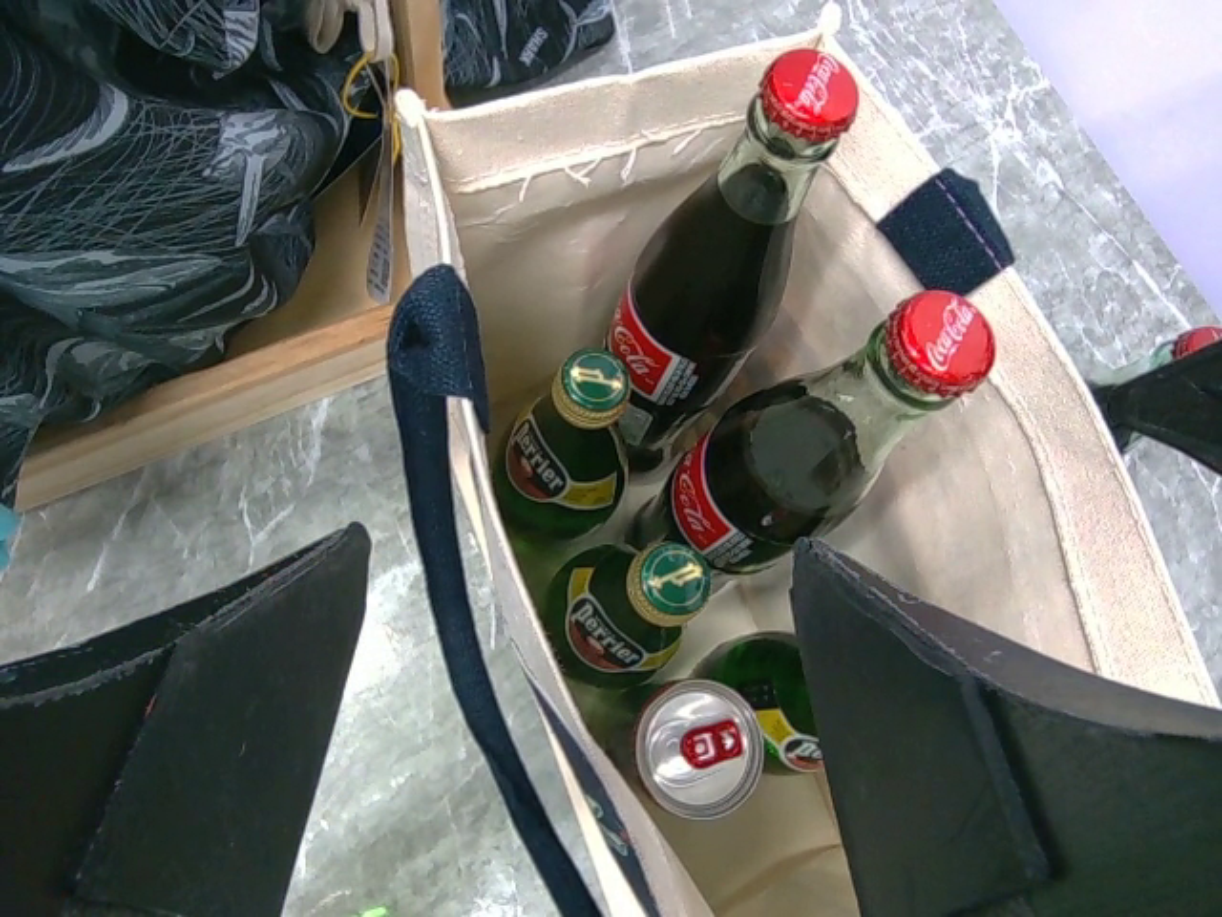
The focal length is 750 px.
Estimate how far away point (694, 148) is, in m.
0.259
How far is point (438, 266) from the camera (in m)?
0.192
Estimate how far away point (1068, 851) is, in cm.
6.1
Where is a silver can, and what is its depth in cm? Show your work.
Pixel: (697, 746)
Opposite edges: (697, 681), (697, 818)
Apparent size = 818 - 681 = 137 px
Real size ≈ 5.1 cm
Distance from the camera = focal length × real size / apparent size = 750 × 5.1 / 137 = 27.9 cm
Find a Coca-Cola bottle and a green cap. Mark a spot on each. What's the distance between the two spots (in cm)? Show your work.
Coca-Cola bottle: pixel (701, 297), depth ≈ 27.5 cm
Green cap: pixel (669, 574), depth ≈ 25.2 cm
Gap in the image plane ≈ 9.9 cm
Depth gap = 27.5 - 25.2 = 2.3 cm
Distance = √(gap in the image plane² + depth gap²) = √(9.9² + 2.3²) = 10.2 cm
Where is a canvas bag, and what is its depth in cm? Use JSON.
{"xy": [541, 191], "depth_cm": 24.8}
